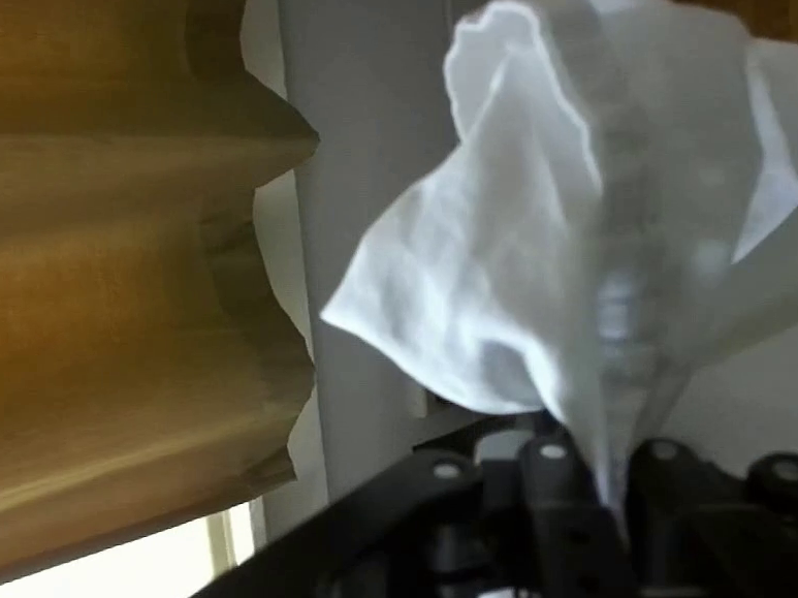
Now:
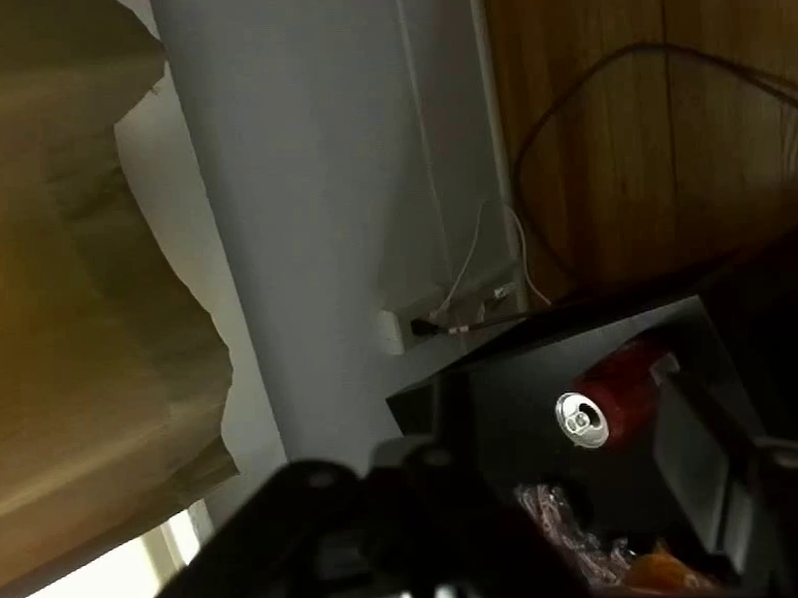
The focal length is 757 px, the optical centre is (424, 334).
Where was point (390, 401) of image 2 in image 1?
[416, 449]
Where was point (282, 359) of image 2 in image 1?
[330, 402]
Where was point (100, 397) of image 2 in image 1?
[218, 385]
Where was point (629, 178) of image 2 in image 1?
hidden
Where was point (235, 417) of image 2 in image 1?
[298, 436]
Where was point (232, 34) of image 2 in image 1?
[334, 141]
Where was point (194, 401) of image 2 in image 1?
[282, 403]
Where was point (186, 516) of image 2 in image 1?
[246, 511]
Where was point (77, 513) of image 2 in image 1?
[179, 479]
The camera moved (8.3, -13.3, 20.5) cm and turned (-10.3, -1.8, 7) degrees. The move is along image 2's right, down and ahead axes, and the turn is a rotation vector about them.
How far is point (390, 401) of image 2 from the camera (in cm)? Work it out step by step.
Match in image 1: (416, 449)
Lens distortion: small
Without the rotation = (416, 449) rotated by (10.3, 1.8, -7) degrees = (445, 311)
Disparity in y = 311 − 401 = -90 px
Pixels from centre = 311 − 334 = -23 px
Depth = (focal length × move down − pixels from centre × move ahead) / disparity = (757 × (-13.3) − (-23) × 20.5) / (-90) = (-10068.1 − (-471.5)) / (-90) = -9596.6 / (-90) = 106.6 cm
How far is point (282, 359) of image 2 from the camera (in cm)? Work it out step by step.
Match in image 1: (330, 402)
Lens distortion: small
Without the rotation = (330, 402) rotated by (10.3, 1.8, -7) degrees = (355, 275)
Disparity in y = 275 − 359 = -84 px
Pixels from centre = 275 − 334 = -59 px
Depth = (focal length × move down − pixels from centre × move ahead) / disparity = (757 × (-13.3) − (-59) × 20.5) / (-84) = (-10068.1 − (-1209.5)) / (-84) = -8858.6 / (-84) = 105.5 cm
